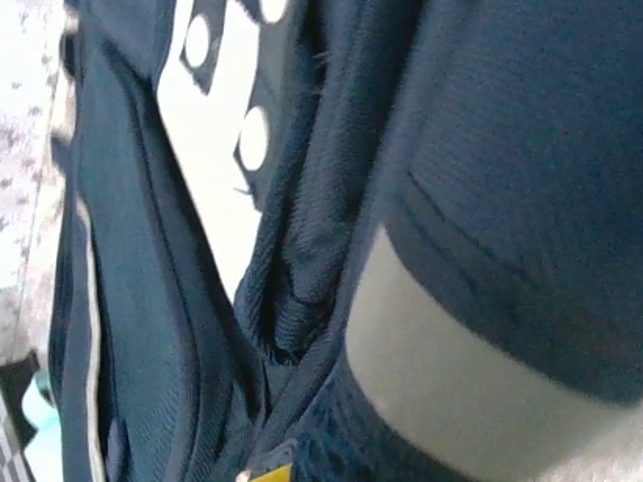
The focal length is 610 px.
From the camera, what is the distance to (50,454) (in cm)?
48.5

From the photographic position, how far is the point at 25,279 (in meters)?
0.644

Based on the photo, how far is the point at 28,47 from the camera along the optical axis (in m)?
0.489

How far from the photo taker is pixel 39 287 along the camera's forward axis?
60.8cm

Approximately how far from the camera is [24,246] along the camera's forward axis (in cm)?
66.3

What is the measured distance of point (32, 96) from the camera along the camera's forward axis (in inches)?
20.64

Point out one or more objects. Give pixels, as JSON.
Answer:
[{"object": "white band", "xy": [457, 379]}]
